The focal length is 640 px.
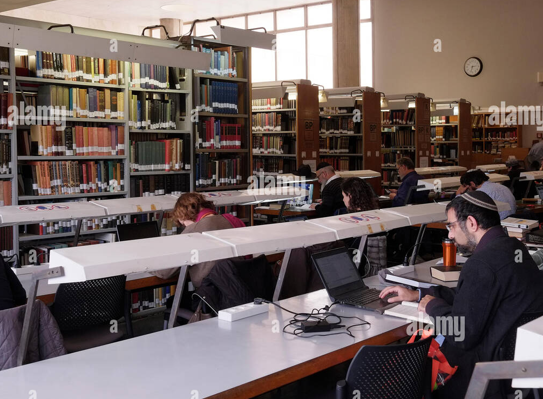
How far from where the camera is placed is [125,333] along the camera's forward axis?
147 inches

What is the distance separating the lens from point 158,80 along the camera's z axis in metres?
6.52

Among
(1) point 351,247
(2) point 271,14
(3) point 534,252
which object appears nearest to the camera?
(3) point 534,252

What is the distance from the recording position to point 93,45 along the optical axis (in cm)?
459

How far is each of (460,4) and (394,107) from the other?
15.2ft

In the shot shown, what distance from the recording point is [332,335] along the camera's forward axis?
2.69m

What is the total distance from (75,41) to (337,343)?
9.97 ft

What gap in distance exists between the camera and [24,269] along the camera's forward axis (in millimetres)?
3877

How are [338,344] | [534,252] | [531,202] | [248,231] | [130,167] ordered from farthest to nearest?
[531,202] → [130,167] → [534,252] → [248,231] → [338,344]

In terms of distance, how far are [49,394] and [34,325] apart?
2.09 ft

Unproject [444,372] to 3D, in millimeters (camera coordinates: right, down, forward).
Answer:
(693, 694, 2533)

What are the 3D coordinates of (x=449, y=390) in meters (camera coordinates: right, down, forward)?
(0.71, 0.76, 2.50)

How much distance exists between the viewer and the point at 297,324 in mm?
2825

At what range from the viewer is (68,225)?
19.2ft

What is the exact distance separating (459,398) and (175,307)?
4.49ft

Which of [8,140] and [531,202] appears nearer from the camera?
[8,140]

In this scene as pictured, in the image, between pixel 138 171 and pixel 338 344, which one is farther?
pixel 138 171

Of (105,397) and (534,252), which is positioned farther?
(534,252)

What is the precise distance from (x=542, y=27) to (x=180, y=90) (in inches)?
404

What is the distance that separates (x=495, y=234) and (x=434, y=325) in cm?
49

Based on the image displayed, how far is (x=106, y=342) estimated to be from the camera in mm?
3370

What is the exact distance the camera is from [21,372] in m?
2.21

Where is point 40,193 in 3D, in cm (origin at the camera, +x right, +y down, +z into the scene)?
(-205, -6, 567)
